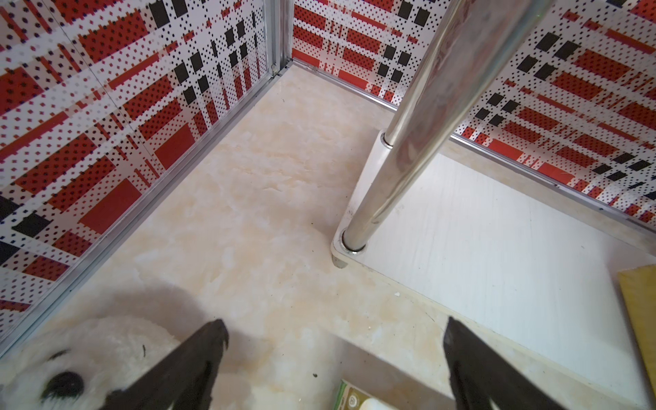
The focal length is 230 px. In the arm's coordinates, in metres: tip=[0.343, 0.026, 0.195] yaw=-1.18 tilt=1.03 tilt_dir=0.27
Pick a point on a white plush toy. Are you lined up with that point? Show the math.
White plush toy: pixel (89, 354)
Where the gripper would land if lowered vertically: (298, 344)
Offset right in the image ≈ -0.150 m
Offset up in the image ≈ -0.009 m
Image right, in the arm's axes = (cos(yaw), sin(yaw)) = (cos(-1.18), sin(-1.18)) = (0.381, -0.925)
Image up, in the arm's axes = (-sin(yaw), cos(yaw)) = (0.925, 0.381)
Move = offset right × image right + offset up × image up = -0.150 × (0.381, -0.925) + (-0.009) × (0.925, 0.381) = (-0.065, 0.135) m
New position = tip + move = (0.343, 0.026) + (-0.065, 0.135) = (0.278, 0.161) m
Length of the move = √((-0.065)² + 0.135²) = 0.150 m
Lined up (within 0.02 m)? 0.150 ≥ 0.02, so no
